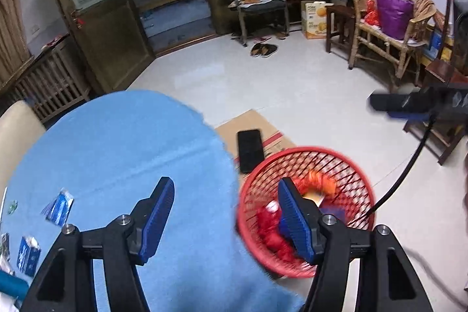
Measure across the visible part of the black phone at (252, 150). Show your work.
Real size ≈ 7.1 cm
Opposite edges: (238, 152), (263, 150)
Apparent size = sqrt((263 - 238)^2 + (152 - 150)^2) = 25 px
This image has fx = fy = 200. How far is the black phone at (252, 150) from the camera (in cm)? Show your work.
Depth = focal length * real size / apparent size = 200 * 7.1 / 25 = 56.8 cm
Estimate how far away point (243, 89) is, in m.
1.574
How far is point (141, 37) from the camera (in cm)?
222.0
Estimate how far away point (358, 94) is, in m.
1.254
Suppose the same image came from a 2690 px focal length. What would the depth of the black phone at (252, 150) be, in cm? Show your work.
Depth = focal length * real size / apparent size = 2690 * 7.1 / 25 = 764.0 cm
